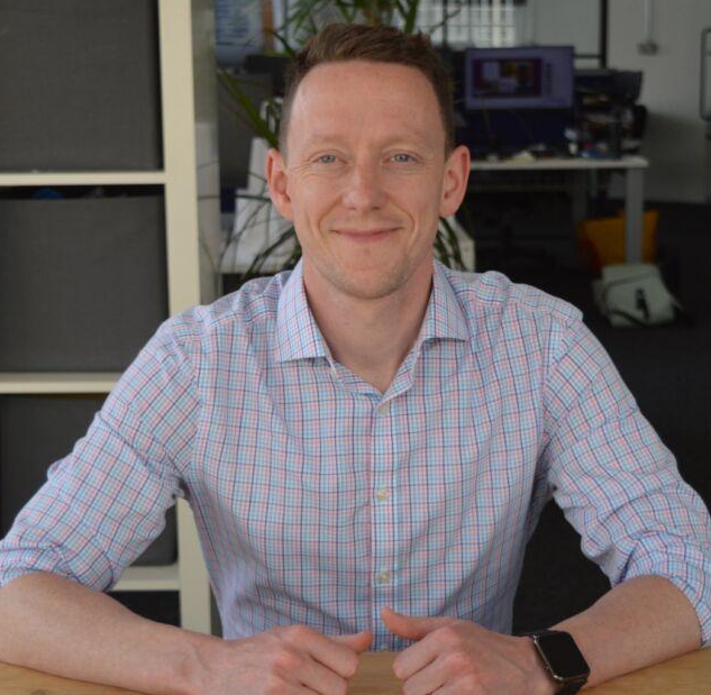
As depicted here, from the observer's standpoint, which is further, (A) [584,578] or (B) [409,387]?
(A) [584,578]

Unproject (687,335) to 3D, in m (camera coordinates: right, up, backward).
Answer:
(1.64, 0.06, -6.45)

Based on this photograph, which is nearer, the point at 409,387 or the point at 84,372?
the point at 409,387

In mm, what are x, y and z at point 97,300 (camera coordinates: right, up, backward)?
(-520, 95, -2634)

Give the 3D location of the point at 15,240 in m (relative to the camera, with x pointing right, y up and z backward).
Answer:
(-0.68, 0.21, -2.61)

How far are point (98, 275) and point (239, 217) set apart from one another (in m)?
1.84

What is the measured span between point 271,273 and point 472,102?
389 cm

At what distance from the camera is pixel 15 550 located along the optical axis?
146 centimetres

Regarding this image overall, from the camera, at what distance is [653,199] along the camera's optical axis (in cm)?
1164

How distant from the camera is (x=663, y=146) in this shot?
1146 cm

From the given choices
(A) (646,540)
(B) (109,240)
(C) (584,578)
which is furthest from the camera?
(C) (584,578)

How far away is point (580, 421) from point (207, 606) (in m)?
1.29

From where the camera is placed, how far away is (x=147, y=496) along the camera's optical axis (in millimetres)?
1578

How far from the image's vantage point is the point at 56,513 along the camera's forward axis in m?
1.51

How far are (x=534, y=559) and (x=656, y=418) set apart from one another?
1.52 metres

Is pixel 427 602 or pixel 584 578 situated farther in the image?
pixel 584 578

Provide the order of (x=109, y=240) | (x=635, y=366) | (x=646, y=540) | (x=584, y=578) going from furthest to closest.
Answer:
(x=635, y=366) > (x=584, y=578) > (x=109, y=240) > (x=646, y=540)

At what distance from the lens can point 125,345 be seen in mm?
2655

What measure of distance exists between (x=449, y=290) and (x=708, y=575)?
49 cm

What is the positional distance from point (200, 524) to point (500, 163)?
5.63 meters

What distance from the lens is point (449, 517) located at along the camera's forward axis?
1.61m

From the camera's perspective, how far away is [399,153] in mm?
1581

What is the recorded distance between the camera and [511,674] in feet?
3.95
